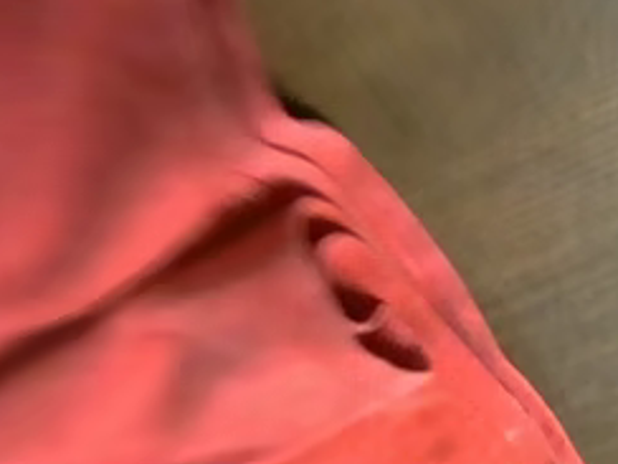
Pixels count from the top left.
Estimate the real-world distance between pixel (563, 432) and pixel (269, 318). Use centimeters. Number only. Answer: 7.7
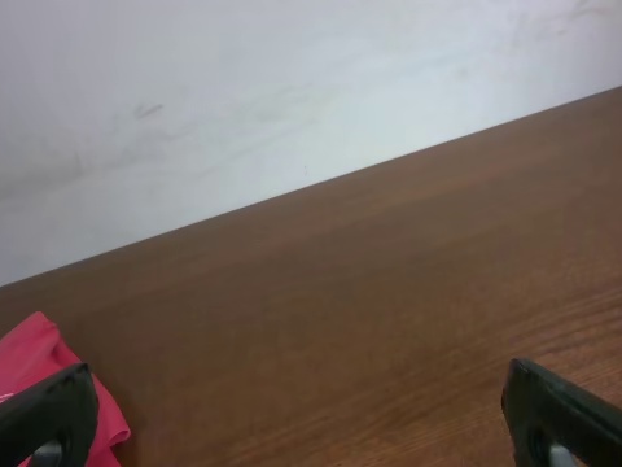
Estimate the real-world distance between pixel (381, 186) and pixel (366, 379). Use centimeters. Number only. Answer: 33.5
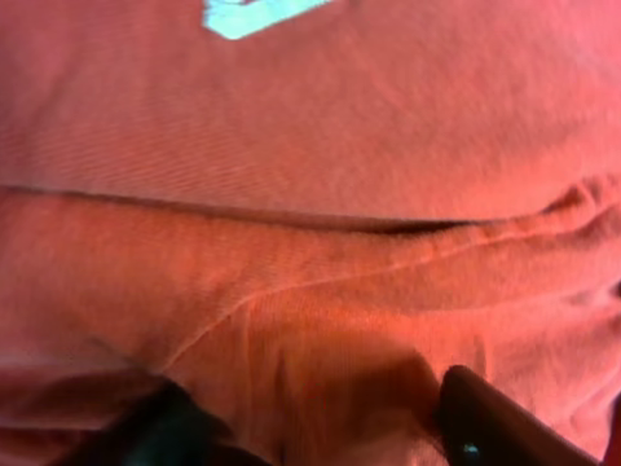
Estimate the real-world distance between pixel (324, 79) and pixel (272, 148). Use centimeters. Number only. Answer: 1.5
